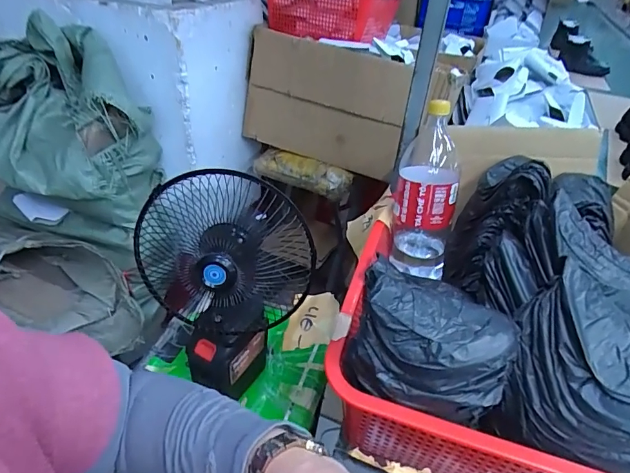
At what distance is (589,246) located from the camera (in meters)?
0.469

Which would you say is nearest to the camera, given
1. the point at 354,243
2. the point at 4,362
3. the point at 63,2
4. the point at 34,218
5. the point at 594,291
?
the point at 4,362

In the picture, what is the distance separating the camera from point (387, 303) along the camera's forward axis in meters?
0.394

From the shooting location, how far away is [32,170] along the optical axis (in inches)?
39.04

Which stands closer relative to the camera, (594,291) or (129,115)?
(594,291)

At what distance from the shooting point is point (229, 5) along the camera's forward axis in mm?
1217

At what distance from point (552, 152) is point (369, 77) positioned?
2.064ft

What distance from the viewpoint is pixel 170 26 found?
0.997 metres

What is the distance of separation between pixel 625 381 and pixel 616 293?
0.116 metres

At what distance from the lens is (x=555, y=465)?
0.400 metres

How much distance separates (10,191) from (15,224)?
3.76 inches

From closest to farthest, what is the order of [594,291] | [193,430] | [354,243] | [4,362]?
[4,362]
[193,430]
[594,291]
[354,243]

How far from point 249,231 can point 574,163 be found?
540 millimetres

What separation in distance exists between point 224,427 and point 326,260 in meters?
1.320

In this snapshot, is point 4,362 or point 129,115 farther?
point 129,115

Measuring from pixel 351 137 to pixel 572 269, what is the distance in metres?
0.931

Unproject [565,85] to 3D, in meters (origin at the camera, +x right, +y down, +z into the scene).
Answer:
(0.804, -0.485, 1.382)

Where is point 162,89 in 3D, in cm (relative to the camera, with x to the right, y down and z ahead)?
(-39.0, -37.5, 108.5)

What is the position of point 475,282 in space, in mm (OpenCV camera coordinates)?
(225, 64, 605)

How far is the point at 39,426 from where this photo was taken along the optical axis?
0.213 meters

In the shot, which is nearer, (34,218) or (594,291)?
(594,291)

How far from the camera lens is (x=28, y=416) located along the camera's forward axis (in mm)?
207

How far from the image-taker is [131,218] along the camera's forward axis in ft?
3.596
